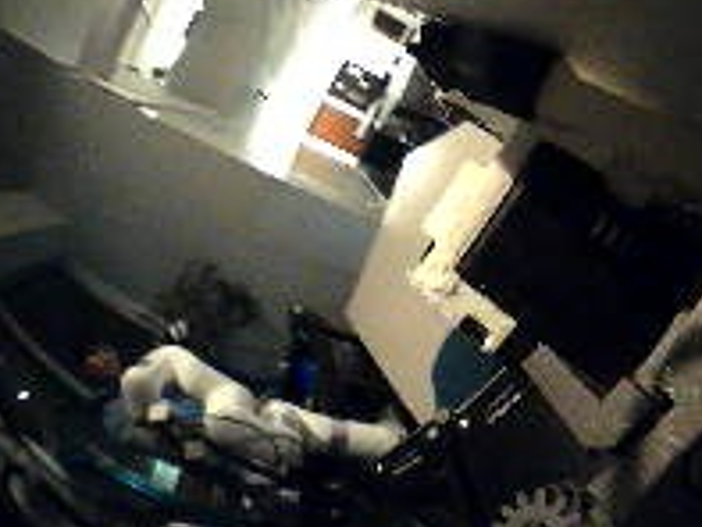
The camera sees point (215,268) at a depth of 2.32 meters.
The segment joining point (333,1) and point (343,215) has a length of 4.65 meters.
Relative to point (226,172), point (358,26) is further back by 1.86 meters.
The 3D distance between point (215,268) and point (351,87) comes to 4.17 meters.
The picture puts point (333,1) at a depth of 3.58 meters.
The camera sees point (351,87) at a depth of 4.46 meters.
